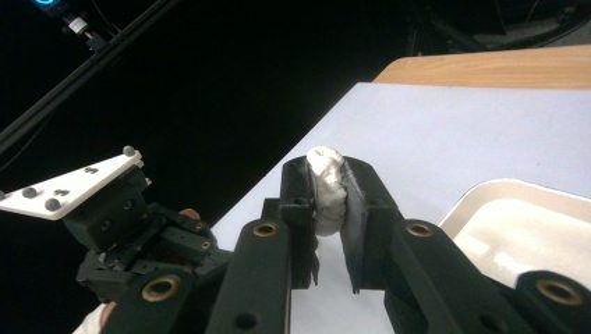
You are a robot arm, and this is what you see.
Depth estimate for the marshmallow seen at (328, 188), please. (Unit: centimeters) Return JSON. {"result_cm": 9.6}
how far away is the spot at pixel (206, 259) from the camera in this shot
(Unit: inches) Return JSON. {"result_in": 7.7}
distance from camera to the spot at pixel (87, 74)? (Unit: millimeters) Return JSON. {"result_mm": 889}
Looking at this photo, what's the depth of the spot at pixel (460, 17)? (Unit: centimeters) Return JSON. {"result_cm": 127.0}
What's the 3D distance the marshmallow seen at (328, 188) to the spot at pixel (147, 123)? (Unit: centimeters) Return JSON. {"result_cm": 102.0}
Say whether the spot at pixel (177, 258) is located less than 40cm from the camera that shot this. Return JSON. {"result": true}
